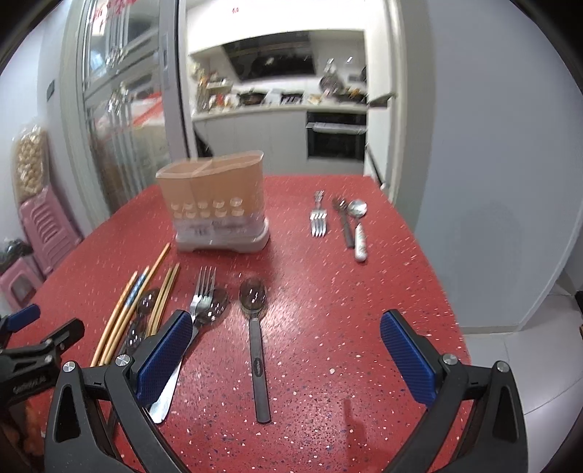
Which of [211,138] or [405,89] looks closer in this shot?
[405,89]

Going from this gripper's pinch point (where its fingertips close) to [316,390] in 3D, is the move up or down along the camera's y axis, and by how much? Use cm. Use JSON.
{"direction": "down", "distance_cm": 8.5}

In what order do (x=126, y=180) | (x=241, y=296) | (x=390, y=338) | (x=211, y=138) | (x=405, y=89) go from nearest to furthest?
1. (x=390, y=338)
2. (x=241, y=296)
3. (x=405, y=89)
4. (x=126, y=180)
5. (x=211, y=138)

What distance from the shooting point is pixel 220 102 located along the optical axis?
210.5 centimetres

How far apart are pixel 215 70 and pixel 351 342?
2.943m

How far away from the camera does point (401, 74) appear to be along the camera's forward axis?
31.6 cm

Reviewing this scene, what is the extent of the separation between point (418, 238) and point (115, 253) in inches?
28.01

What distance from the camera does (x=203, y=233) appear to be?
0.323 meters

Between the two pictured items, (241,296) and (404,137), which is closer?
(241,296)

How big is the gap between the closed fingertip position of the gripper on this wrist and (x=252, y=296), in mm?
128

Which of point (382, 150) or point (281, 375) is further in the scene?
point (382, 150)

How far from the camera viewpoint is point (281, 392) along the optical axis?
16.3cm

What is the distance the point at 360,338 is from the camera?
20.3cm

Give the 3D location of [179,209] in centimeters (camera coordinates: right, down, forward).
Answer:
(-15.7, -5.8, 30.3)

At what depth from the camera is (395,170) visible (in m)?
0.462

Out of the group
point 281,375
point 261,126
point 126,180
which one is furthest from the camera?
point 261,126

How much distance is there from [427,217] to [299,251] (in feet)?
1.242

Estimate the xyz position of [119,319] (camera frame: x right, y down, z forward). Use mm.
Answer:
(-214, 92, 219)

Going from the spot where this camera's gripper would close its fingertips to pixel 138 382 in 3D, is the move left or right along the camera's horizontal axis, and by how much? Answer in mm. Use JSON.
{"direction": "left", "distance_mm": 52}

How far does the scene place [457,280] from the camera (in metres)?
0.543

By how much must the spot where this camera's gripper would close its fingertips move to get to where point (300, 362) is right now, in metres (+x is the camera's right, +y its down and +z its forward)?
(0.013, 0.069, 0.058)

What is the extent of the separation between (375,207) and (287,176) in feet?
0.965

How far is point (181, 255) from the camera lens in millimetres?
336

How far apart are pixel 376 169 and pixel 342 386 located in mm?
816

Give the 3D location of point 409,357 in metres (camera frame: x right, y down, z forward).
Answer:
(0.051, 0.045, 0.074)

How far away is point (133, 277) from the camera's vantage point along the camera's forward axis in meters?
0.292

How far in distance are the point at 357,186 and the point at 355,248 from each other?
0.941ft
